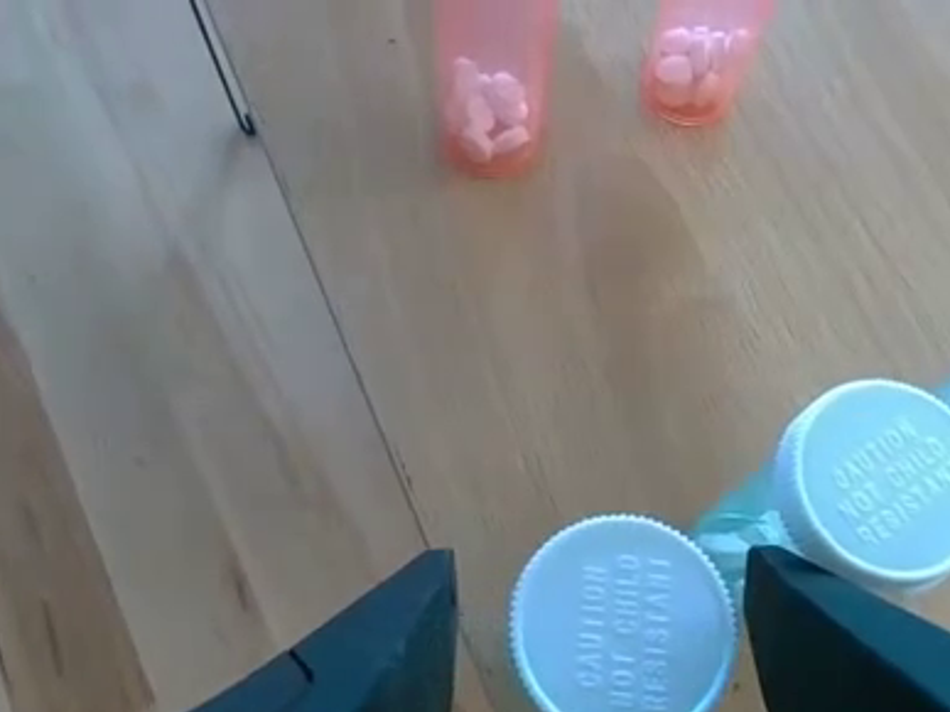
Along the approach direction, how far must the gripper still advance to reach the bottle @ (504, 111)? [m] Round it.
0.09

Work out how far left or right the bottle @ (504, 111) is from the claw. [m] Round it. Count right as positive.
-0.02

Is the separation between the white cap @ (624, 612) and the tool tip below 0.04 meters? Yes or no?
Yes.

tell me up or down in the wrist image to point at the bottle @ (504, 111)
up

